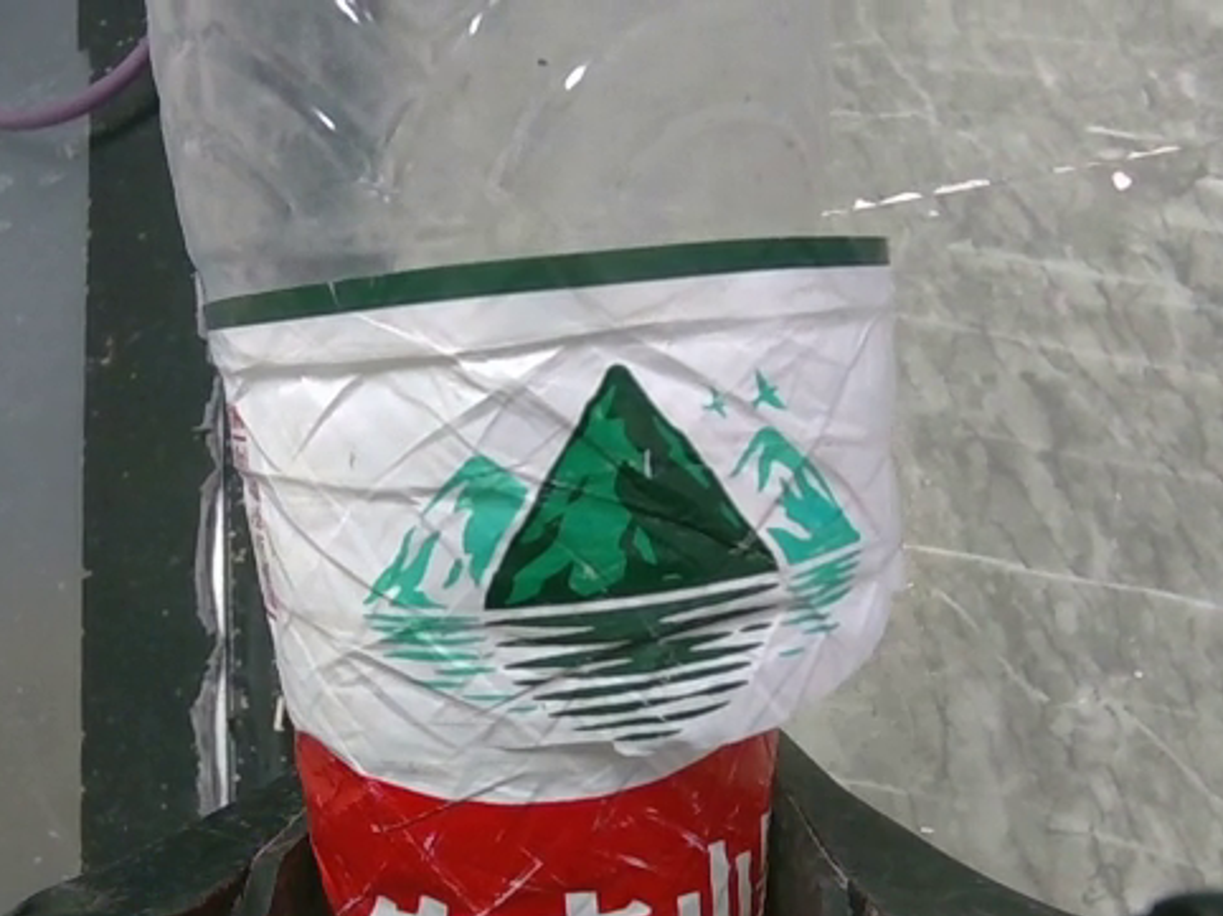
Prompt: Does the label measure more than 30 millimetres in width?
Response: yes

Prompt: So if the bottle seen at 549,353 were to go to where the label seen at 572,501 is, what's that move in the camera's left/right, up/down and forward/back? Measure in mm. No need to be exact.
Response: right: 1 millimetre, down: 10 millimetres and forward: 2 millimetres

